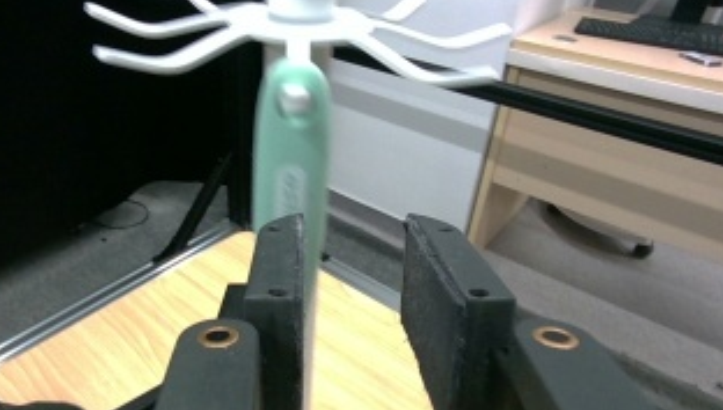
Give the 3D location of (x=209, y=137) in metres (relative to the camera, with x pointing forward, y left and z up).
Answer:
(1.900, 0.586, 0.258)

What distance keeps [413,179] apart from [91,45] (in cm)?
106.1

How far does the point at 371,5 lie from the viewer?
61.44 inches

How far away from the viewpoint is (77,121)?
1.412m

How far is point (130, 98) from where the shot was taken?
1.543 m

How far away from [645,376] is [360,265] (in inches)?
34.61

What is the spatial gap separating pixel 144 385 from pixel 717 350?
165.9cm

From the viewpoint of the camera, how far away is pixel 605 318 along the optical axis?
5.357 ft

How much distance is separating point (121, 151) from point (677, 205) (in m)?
1.603

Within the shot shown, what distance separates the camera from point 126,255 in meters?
1.595

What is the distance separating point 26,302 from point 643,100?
5.644 feet

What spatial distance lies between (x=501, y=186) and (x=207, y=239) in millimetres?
1048

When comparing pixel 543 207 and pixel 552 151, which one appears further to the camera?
pixel 543 207

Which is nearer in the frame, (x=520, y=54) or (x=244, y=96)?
(x=520, y=54)

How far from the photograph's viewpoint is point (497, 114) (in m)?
1.483

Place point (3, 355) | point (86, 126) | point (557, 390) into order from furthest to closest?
1. point (86, 126)
2. point (3, 355)
3. point (557, 390)

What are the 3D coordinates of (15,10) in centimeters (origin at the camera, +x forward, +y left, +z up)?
(116.1, 84.5, 47.7)

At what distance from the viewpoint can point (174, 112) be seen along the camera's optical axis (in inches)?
67.67

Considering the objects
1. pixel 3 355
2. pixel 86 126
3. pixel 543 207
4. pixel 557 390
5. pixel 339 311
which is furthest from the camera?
pixel 543 207

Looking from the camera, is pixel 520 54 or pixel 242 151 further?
pixel 242 151

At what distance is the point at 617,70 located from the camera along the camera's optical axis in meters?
1.253

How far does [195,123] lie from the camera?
1.826 m

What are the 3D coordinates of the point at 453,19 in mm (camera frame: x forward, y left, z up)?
(1432, -246, 508)
